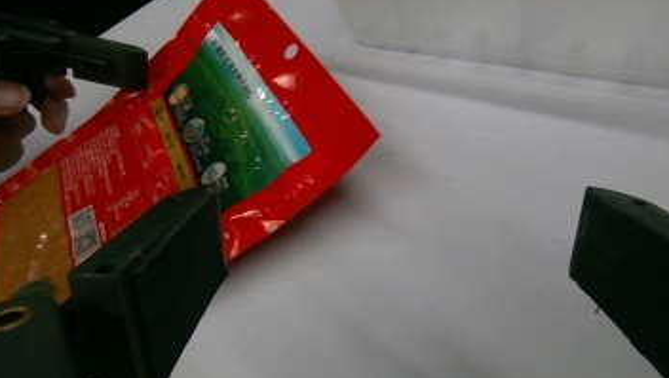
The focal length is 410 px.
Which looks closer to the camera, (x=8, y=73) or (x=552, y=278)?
(x=552, y=278)

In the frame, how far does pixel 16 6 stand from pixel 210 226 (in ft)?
0.90

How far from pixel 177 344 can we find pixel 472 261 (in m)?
0.12

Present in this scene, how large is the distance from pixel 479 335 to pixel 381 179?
0.288ft

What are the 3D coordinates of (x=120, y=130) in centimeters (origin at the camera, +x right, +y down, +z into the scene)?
(-13.0, -3.6, 26.0)

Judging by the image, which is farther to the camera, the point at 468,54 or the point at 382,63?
the point at 382,63

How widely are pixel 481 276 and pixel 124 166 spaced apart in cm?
20.3

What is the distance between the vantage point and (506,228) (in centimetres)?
16.1

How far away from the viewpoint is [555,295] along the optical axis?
138 mm

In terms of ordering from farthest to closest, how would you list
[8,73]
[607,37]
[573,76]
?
[8,73]
[573,76]
[607,37]

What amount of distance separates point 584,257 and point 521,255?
0.209 feet

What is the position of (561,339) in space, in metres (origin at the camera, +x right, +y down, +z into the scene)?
(0.074, 0.049, 0.129)

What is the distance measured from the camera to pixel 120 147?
25.2 centimetres

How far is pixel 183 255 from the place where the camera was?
3.13 inches

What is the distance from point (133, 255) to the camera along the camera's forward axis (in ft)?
0.22

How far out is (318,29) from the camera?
1.069 ft

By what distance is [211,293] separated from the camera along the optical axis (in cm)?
9.1

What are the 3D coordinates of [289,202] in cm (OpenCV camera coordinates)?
(-1.9, 0.6, 17.9)

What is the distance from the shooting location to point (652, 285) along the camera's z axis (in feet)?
0.24

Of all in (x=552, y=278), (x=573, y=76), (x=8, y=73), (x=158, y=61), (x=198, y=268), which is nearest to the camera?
(x=198, y=268)

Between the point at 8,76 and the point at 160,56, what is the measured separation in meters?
0.08

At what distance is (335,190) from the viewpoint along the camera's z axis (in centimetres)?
20.7

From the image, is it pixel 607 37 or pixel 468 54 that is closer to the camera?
pixel 607 37
